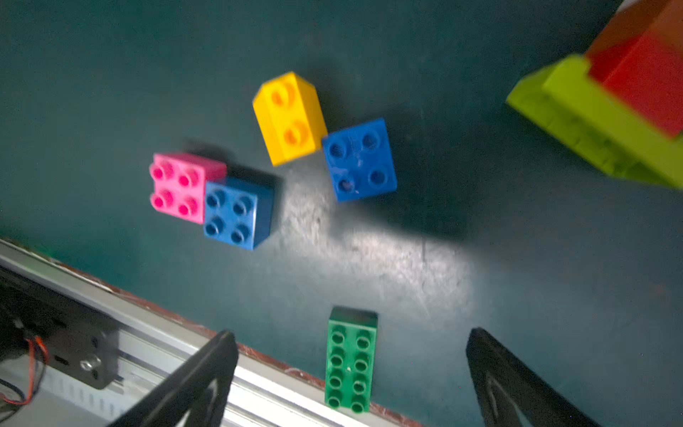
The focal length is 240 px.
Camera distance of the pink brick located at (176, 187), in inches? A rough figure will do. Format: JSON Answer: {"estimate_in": 5}
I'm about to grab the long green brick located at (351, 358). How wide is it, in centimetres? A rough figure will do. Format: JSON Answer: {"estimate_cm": 3}
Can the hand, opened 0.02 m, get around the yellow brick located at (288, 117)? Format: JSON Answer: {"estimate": false}
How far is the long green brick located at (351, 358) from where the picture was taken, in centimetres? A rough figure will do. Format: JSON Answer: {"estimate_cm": 16}
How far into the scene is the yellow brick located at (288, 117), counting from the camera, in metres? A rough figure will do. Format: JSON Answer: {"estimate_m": 0.11}
